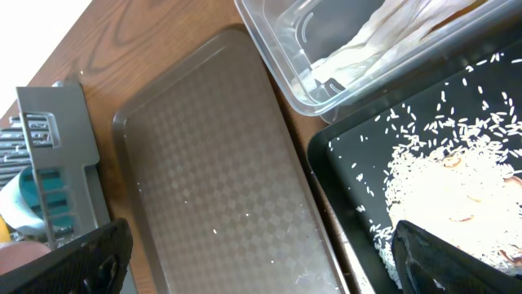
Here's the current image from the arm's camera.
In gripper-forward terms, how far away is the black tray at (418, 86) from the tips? ~166 mm
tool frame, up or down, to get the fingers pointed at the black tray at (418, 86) Up
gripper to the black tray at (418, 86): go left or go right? Right
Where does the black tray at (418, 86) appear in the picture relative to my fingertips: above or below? Above
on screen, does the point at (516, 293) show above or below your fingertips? Below
